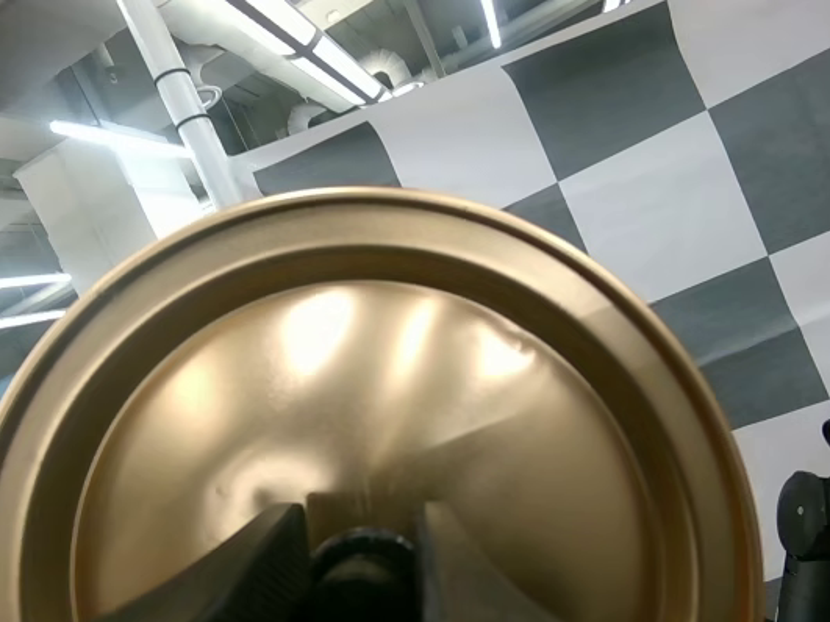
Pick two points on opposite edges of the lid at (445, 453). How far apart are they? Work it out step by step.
True span ≈ 17.6 cm
Edges: (2, 405), (746, 487)
Span in pixels = sqrt((746 - 2)^2 + (487 - 405)^2) = 749 px
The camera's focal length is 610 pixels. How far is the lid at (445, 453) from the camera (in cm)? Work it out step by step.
Depth = focal length * true span / span in pixels = 610 * 17.6 / 749 = 14.3 cm
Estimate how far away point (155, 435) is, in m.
0.152
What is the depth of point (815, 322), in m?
0.592
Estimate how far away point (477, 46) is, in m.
4.557
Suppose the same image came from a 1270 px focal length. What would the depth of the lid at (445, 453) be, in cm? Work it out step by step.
Depth = focal length * true span / span in pixels = 1270 * 17.6 / 749 = 29.8 cm
